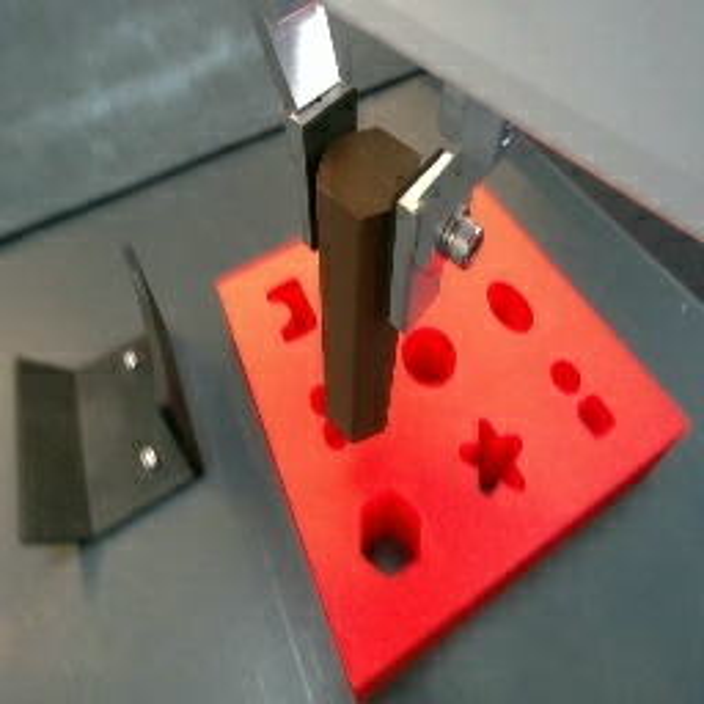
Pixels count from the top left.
Prompt: What's the range from the camera to point (617, 301) in metres? No need to be exact.
Response: ~0.36 m

Prompt: Is point (490, 592) more in the foreground than point (573, 182)? True or false?
Response: true

Prompt: which is nearer, point (83, 611) or point (353, 284)
Response: point (353, 284)

Prompt: What distance separates point (166, 534) from the camera in metres? No need to be exact.
Response: ~0.29 m

Prompt: Could you work out the distance between point (617, 301) and point (166, 534) in metres? No need to be exact.
Response: ~0.38 m

Prompt: What distance is point (534, 314) from the camera at in metres? No need to be exact.
Response: ~0.30 m

